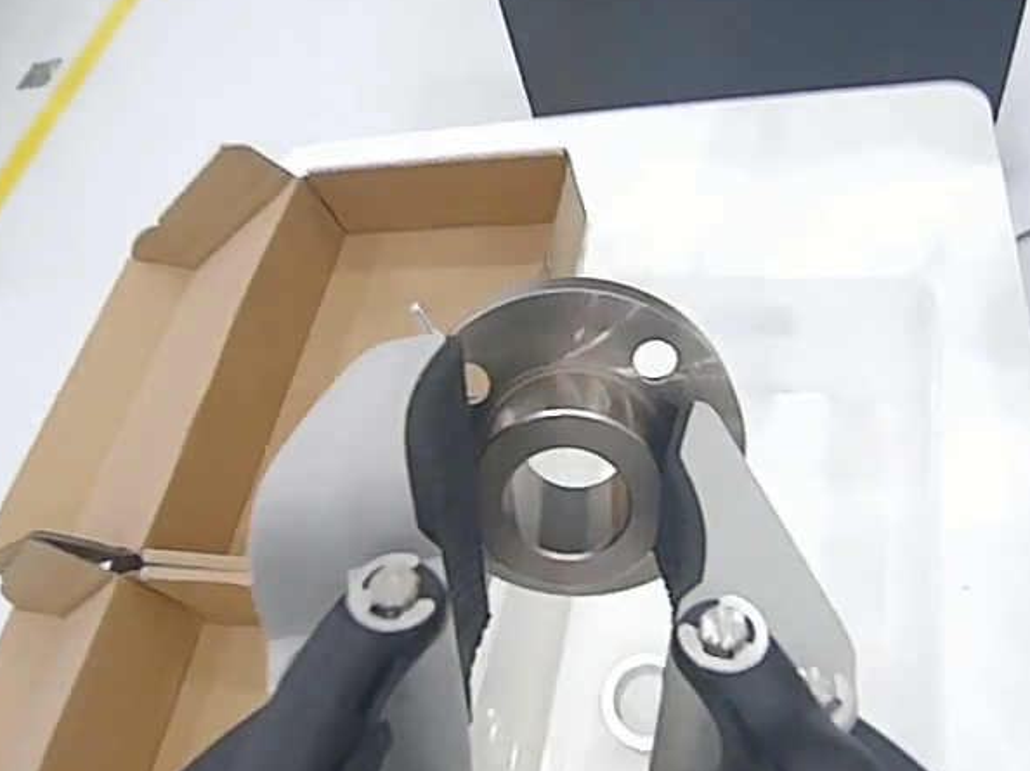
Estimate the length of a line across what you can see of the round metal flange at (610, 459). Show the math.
True size ≈ 5.2 cm
Opposite edges: (585, 279), (628, 588)
Apparent size = √((628 − 585)² + (588 − 279)²) = 312 px
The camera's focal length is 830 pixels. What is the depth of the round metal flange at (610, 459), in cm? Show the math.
Distance from the camera = focal length × true size ÷ apparent size = 830 × 5.2 ÷ 312 = 13.8 cm
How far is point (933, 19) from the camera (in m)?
1.15
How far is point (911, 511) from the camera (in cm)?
45.5
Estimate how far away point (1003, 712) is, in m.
0.39
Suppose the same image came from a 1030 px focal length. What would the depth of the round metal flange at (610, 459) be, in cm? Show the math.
Distance from the camera = focal length × true size ÷ apparent size = 1030 × 5.2 ÷ 312 = 17.2 cm
